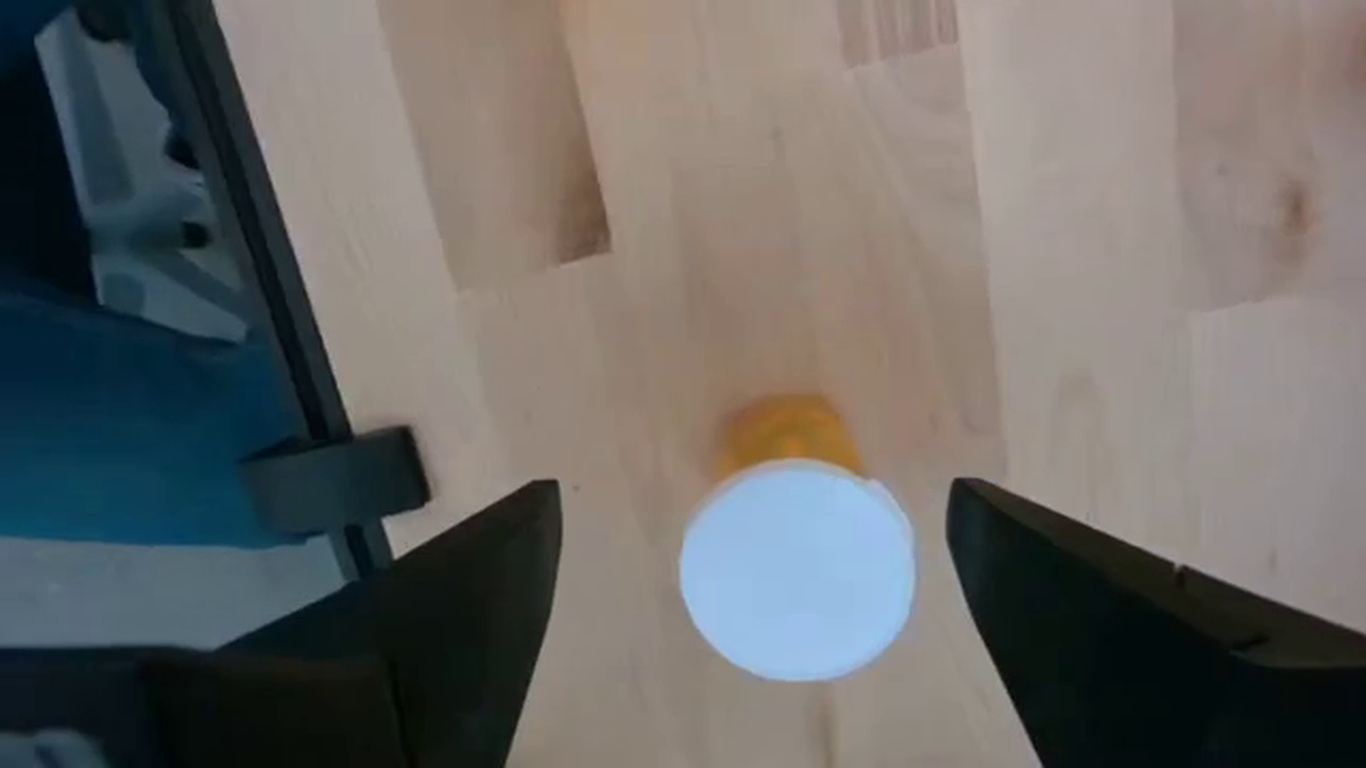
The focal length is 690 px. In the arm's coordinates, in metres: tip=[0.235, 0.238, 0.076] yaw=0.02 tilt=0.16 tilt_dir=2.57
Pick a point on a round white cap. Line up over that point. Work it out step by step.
Round white cap: pixel (799, 542)
Where the gripper would land: (765, 372)
Gap right in the picture ≈ 0.009 m
Gap up in the picture ≈ -0.017 m
Picture right, in the arm's axes = (cos(yaw), sin(yaw)) = (cos(0.02), sin(0.02)) = (1.000, 0.020)
Picture up, in the arm's axes = (-sin(yaw), cos(yaw)) = (-0.020, 1.000)
Move = gap right × picture right + gap up × picture up = 0.009 × (1.000, 0.020) + (-0.017) × (-0.020, 1.000) = (0.009, -0.017) m
New position = tip + move = (0.235, 0.238) + (0.009, -0.017) = (0.244, 0.221) m
Distance to move = √(0.009² + (-0.017)²) = 0.019 m
Lined up before moving (within 0.02 m)? 0.019 < 0.02, so yes
